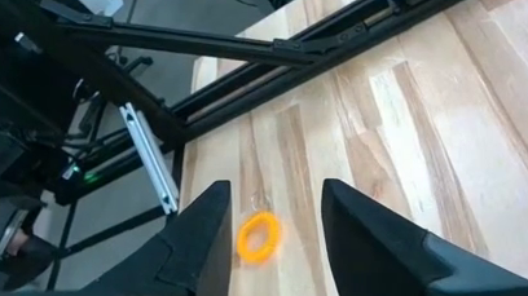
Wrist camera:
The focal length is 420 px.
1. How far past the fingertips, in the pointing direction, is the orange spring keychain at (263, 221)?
The orange spring keychain at (263, 221) is 28.0 centimetres ahead.
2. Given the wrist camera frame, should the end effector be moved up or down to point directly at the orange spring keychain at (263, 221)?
It has to go down to point at the orange spring keychain at (263, 221).
